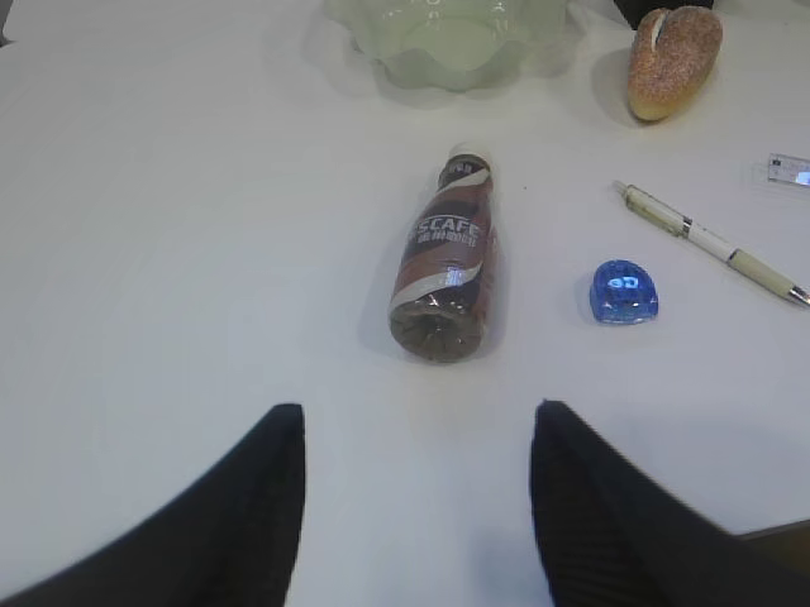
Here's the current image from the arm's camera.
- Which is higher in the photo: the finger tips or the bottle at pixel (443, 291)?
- The bottle at pixel (443, 291).
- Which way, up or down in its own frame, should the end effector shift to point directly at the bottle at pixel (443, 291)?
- Down.
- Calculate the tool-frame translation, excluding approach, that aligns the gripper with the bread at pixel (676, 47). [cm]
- 19.1 cm right, then 6.9 cm up.
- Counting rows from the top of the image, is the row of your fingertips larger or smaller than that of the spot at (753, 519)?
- Smaller.
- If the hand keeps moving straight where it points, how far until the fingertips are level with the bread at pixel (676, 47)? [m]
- 0.388 m.
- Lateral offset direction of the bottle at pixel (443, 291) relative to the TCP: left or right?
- Right.
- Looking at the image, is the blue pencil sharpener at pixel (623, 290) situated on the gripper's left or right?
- Right.
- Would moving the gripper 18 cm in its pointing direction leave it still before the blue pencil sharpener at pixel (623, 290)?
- Yes.
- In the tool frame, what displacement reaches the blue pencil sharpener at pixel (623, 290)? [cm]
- 12.7 cm right, then 6.6 cm down, then 24.9 cm forward.
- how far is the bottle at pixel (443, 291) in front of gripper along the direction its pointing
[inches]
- 8.1 in.
